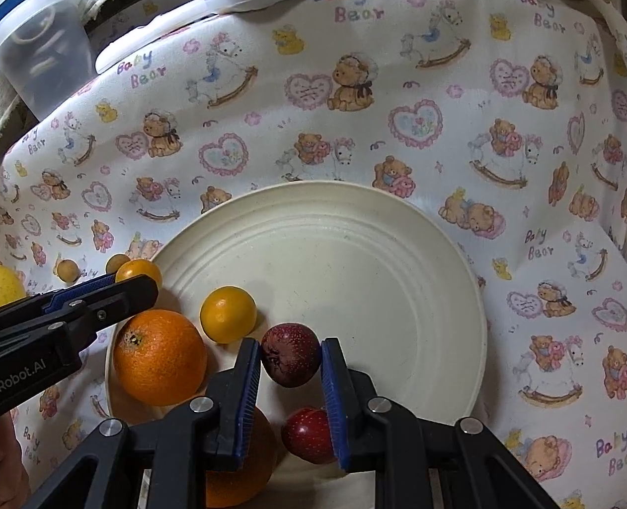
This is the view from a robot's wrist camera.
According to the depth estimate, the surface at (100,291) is 12.1 centimetres from the camera.
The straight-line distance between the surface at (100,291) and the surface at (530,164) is 26.4 centimetres.
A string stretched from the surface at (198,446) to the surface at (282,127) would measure 18.2 centimetres.
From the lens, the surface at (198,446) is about 6.2 centimetres away.
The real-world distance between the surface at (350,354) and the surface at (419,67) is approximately 16.9 centimetres.
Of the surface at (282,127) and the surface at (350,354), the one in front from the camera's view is the surface at (350,354).
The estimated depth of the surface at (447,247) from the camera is 14.4 centimetres.
